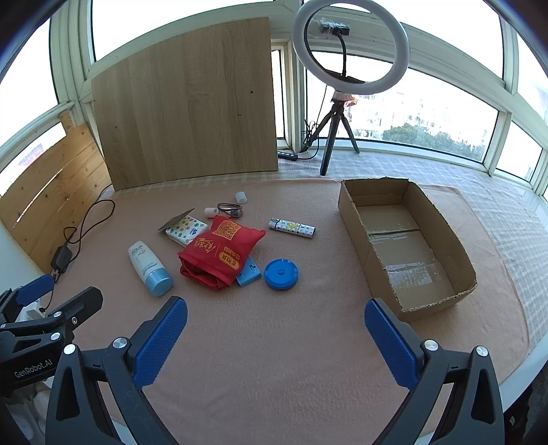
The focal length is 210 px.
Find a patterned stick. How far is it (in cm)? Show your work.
Pixel: (292, 228)
Edges: (269, 222), (314, 233)
Apparent span = sqrt((314 - 269)**2 + (233 - 222)**2) = 46 px
Physical span ~ 8.3 cm
Depth = focal length * physical span / apparent span = 210 * 8.3 / 46 = 37.9 cm
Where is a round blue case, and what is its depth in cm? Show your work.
Pixel: (281, 275)
Edges: (263, 275), (298, 275)
Apparent span = 298 - 263 = 35 px
Physical span ~ 5.2 cm
Depth = focal length * physical span / apparent span = 210 * 5.2 / 35 = 31.2 cm
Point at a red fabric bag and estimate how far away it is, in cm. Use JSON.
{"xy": [221, 252], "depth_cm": 30.1}
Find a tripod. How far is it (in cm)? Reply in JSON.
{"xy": [334, 126], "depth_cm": 45.4}
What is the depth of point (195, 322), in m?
0.273
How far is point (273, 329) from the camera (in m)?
0.263
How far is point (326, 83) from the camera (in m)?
0.388
